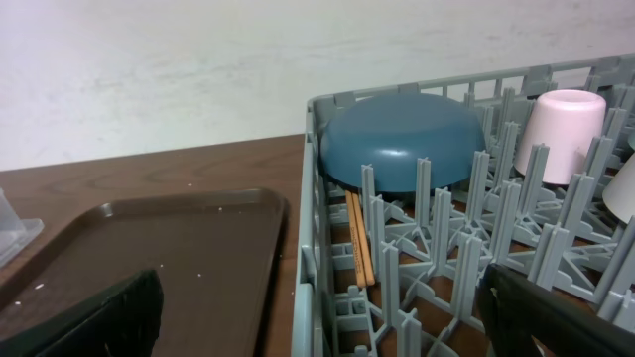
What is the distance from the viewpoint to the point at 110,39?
538mm

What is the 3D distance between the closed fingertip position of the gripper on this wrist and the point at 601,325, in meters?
0.065

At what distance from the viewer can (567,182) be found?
33.7 cm

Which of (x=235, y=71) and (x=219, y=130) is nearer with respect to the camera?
(x=235, y=71)

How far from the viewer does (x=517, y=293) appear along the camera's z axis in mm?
78

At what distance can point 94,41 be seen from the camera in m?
0.540

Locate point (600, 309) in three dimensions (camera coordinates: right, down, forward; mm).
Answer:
(207, 96, 231)

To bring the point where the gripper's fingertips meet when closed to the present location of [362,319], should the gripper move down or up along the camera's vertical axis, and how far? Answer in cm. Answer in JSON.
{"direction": "down", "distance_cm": 7.6}

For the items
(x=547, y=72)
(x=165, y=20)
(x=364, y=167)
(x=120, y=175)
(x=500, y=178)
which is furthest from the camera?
(x=120, y=175)

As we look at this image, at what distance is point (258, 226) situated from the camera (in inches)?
15.24

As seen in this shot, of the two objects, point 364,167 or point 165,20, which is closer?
point 364,167

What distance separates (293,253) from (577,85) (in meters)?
0.511

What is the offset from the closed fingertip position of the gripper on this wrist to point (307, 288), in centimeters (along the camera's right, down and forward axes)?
(-0.4, 2.7, 8.4)

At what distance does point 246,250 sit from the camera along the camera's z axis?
355 millimetres

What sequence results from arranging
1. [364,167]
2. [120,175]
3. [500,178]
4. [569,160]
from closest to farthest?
[364,167]
[569,160]
[500,178]
[120,175]

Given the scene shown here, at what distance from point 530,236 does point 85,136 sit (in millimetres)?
747

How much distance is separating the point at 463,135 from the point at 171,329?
33.1cm

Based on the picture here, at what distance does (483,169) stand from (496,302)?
23.9cm

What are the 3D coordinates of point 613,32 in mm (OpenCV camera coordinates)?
(486, -235, 520)

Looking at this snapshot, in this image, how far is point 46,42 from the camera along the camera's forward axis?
542mm

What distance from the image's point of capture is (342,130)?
369 mm

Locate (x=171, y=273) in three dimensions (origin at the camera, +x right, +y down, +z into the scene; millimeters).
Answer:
(-152, 102, 339)

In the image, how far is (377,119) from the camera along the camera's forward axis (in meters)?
0.369

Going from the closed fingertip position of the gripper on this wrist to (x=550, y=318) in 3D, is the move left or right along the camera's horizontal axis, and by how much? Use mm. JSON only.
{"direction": "right", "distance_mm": 50}

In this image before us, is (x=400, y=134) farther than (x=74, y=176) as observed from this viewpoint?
No

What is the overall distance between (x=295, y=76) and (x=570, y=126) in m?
0.402

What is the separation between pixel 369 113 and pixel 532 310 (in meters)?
0.337
